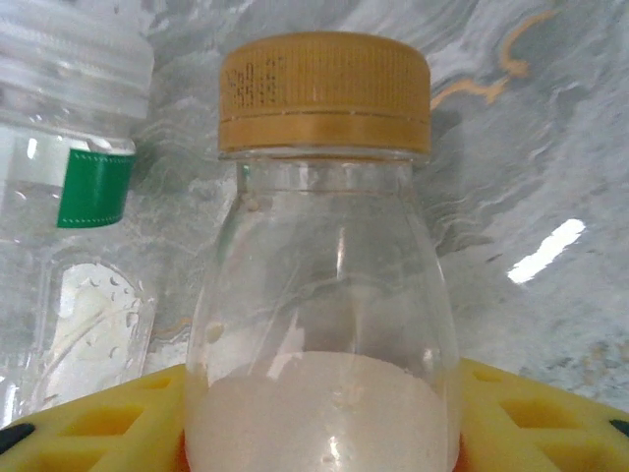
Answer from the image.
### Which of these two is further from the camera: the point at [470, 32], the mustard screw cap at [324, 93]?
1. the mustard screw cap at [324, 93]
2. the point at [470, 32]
2

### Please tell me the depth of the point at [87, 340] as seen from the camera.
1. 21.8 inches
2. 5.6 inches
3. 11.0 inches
2

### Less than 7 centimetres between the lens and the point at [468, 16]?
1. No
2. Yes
1

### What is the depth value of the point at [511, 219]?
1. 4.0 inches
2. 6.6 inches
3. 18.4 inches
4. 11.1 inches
1

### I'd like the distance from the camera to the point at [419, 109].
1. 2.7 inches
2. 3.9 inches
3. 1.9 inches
1

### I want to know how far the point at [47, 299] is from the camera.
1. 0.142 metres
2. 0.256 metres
1

